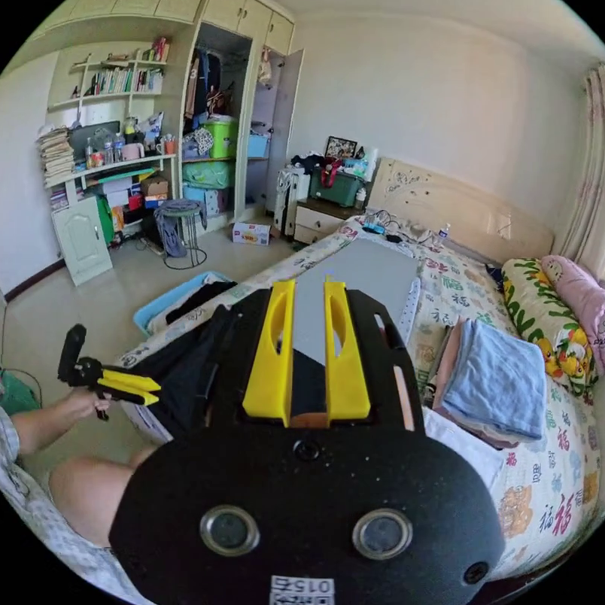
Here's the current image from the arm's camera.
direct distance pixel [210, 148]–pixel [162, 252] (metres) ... 1.37
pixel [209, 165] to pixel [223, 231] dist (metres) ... 0.92
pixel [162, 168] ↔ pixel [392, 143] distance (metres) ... 2.66
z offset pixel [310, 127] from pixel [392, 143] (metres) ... 0.36
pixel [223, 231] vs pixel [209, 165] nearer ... pixel [209, 165]
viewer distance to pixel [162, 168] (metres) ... 1.77
